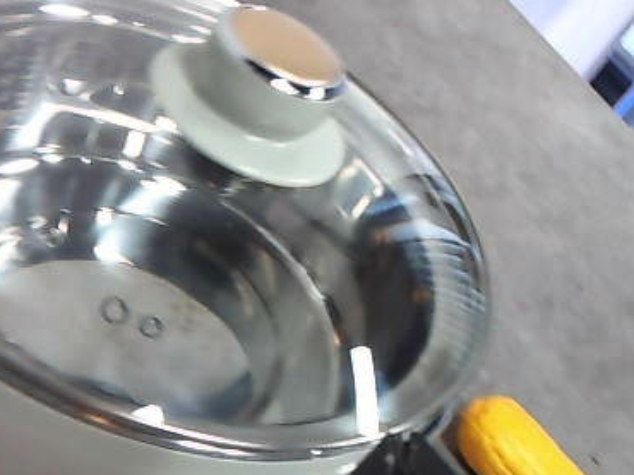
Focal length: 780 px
Input: Is the lid seen at (148, 198) to the gripper's left or to its right?
Output: Left, that's it.
Input: Question for the scene: gripper goes 14 cm ahead in its facing direction — is the lid seen at (148, 198) still beyond it? Reply YES or NO.
Output: YES
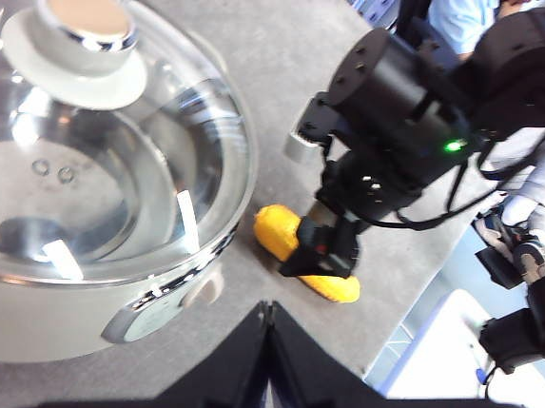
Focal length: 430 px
Input: Is the lid seen at (99, 182) to the gripper's left or to its right?
Output: Left, that's it.
Input: Question for the scene: gripper goes 10 cm ahead in its facing direction — is the lid seen at (99, 182) still beyond it? Reply YES or NO.
Output: YES
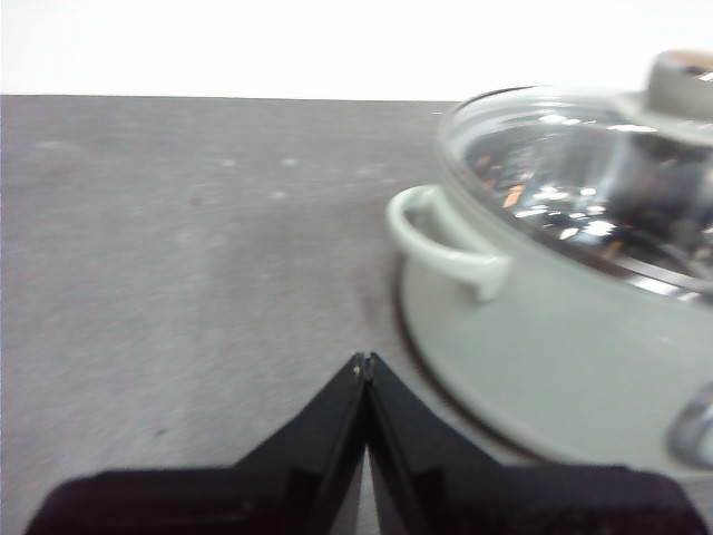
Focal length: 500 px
Input: Is the pot seen at (557, 336) to the gripper's left or to its right?
Output: Right, that's it.
Input: Question for the scene: gripper goes 6.3 cm ahead in its facing direction — is the pot seen at (557, 336) still beyond it? Reply YES or NO.
Output: YES
